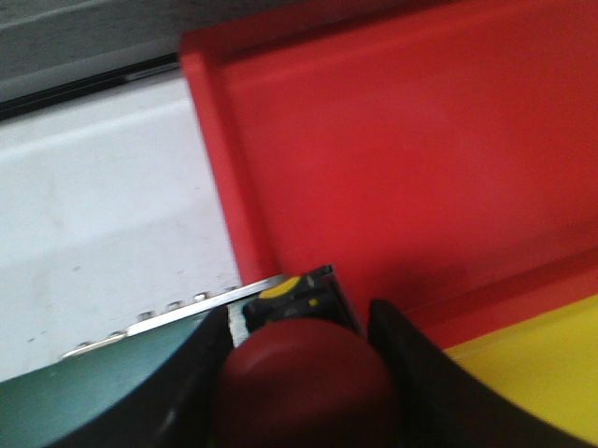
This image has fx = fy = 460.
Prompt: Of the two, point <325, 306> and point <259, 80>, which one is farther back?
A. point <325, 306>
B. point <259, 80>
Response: B

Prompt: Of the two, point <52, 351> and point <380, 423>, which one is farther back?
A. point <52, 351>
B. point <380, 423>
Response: A

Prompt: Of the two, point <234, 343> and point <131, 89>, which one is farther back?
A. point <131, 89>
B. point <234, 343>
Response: A

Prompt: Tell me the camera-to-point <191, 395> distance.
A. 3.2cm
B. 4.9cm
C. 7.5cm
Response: C

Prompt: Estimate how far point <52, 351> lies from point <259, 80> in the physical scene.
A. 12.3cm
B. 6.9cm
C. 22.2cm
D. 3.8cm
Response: C

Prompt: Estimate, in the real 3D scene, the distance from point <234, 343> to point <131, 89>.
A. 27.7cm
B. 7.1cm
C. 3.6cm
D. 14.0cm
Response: A

